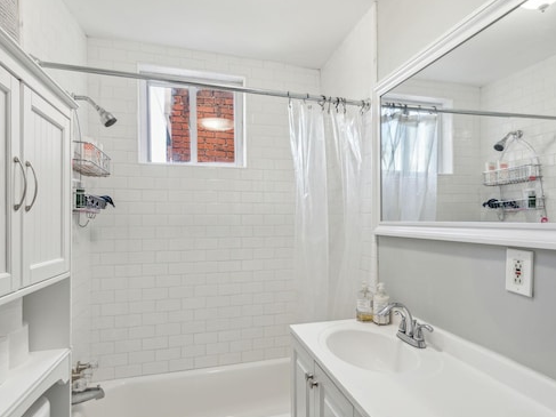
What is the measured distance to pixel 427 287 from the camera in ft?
4.74

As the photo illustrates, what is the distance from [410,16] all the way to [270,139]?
131 cm

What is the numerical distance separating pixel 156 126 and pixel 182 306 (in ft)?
4.48

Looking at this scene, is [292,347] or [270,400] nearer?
[292,347]

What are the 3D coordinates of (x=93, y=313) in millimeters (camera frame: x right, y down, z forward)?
(-1248, 715, 2335)

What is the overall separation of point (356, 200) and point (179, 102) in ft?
5.34

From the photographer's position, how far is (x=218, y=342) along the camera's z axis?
8.21 feet

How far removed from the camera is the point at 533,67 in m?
0.97

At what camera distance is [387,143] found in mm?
1768

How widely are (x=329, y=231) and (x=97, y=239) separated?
1.56m

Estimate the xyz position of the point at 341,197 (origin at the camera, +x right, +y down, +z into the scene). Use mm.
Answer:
(398, -70, 2027)

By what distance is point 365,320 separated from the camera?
5.48 ft

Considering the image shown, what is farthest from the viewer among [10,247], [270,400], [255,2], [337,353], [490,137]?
[270,400]

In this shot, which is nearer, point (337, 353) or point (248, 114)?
point (337, 353)

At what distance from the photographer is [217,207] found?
8.31 ft

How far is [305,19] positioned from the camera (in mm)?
2090

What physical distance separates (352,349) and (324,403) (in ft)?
1.19

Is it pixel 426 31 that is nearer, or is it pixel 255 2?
pixel 426 31

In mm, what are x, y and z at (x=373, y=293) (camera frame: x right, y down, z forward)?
(521, 456, 1759)

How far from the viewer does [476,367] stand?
3.65 feet

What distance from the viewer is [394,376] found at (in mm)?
1077

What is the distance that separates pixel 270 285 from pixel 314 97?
1444 millimetres

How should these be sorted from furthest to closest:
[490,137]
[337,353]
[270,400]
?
[270,400]
[337,353]
[490,137]
